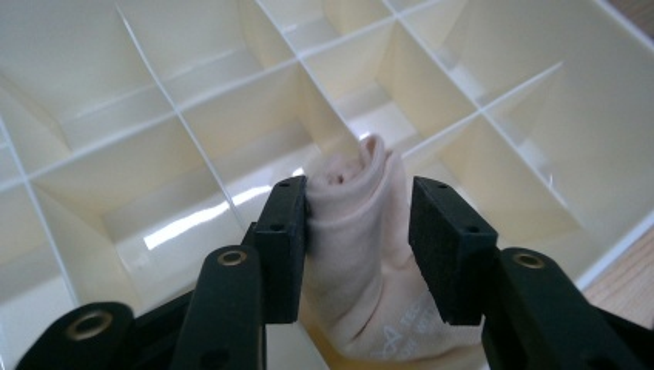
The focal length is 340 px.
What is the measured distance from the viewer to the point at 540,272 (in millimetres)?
65

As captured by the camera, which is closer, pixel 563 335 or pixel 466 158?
pixel 563 335

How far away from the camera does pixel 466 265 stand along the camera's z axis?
0.074m

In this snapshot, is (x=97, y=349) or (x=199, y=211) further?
(x=199, y=211)

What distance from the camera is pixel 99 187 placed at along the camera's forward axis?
0.492 ft

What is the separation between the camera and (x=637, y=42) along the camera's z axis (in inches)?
5.50

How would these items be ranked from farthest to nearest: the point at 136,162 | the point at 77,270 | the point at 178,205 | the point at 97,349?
the point at 178,205 → the point at 136,162 → the point at 77,270 → the point at 97,349

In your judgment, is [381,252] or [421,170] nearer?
[381,252]

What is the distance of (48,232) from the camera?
4.64 inches

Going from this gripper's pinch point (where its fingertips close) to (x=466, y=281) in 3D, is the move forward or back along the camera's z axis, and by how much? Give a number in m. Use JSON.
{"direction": "back", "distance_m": 0.039}

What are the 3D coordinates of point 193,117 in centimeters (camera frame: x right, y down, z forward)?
(-5.9, -3.0, 14.8)

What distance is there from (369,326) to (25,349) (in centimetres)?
15.1

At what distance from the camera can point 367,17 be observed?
188 millimetres

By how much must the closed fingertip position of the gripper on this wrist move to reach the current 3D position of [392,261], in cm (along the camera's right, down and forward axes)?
(1.5, 2.1, 1.2)

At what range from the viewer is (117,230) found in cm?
16.6

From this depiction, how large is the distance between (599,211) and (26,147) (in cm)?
24.9

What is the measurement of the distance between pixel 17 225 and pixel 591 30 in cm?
26.4

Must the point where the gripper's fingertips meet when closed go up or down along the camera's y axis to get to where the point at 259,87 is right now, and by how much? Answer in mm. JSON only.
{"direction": "up", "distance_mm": 53}

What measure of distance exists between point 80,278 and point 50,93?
108 mm

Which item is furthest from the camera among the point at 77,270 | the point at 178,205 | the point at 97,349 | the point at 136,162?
the point at 178,205

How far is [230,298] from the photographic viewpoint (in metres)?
0.058

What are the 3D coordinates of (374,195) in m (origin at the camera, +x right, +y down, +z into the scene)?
(0.016, 0.003, 0.113)

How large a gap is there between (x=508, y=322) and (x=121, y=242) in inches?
6.65

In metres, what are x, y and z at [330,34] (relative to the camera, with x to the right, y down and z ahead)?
(0.002, -0.099, 0.219)

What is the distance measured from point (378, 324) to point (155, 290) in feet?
0.354

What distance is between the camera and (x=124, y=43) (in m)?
0.169

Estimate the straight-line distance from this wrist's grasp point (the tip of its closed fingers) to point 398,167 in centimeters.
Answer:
2.7
